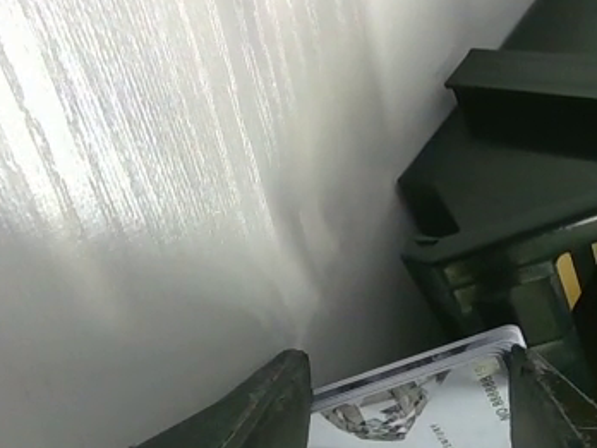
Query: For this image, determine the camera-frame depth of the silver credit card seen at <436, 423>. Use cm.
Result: Around 15.6cm.
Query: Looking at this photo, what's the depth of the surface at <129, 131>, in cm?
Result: The camera is 11.4cm from the surface at <129, 131>.
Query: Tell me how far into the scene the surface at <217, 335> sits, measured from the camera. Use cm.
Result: That's 13.4cm.
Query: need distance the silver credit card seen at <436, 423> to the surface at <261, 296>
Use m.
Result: approx 0.054m
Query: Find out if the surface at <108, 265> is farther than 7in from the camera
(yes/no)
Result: No.
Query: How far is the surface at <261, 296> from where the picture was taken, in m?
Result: Roughly 0.140m from the viewpoint.
